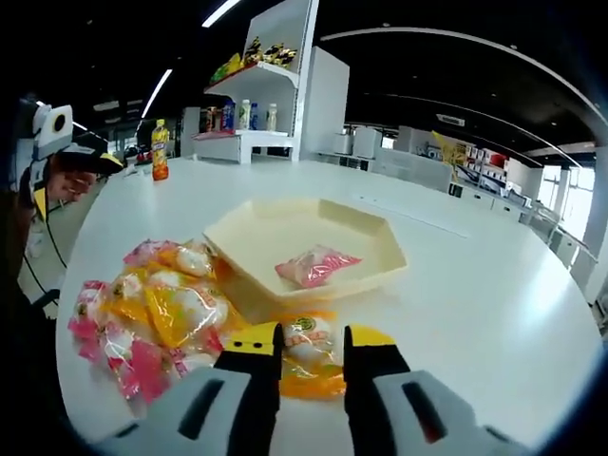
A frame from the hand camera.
> What is the direct line distance between the spot at 465,338 and the spot at 312,143, in centimeters?
291.8 cm
> What is the direct line distance between the spot at 174,146 and the spot at 294,111, in centimeters?
646.7 cm
> What is the direct line distance between the spot at 216,330 and the spot at 454,343, in centimeters?
17.9 cm
> Which of the spot at 463,303 and the spot at 174,146 is at the front, depth-wise?
the spot at 463,303
> What's the distance from my viewpoint to the spot at 465,338, in centimeters?
11.5 cm
> am i right that the spot at 312,143 is further from camera than the spot at 294,111
yes
